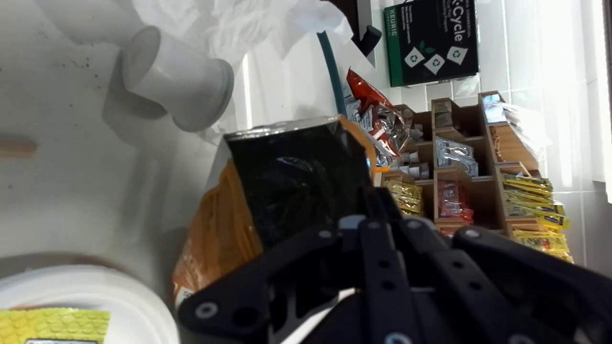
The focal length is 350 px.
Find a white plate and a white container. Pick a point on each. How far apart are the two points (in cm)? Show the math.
White plate: at (86, 287), depth ≈ 14.8 cm
White container: at (181, 79), depth ≈ 18.2 cm
Gap in the image plane ≈ 10.1 cm
Depth gap = 18.2 - 14.8 = 3.4 cm
Distance = sqrt(gap in the image plane^2 + depth gap^2) = sqrt(10.1^2 + 3.4^2) = 10.7 cm
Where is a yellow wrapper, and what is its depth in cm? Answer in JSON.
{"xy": [35, 326], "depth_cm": 13.1}
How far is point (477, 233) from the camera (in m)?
0.119
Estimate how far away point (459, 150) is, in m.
0.934
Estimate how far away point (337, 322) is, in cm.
8.5
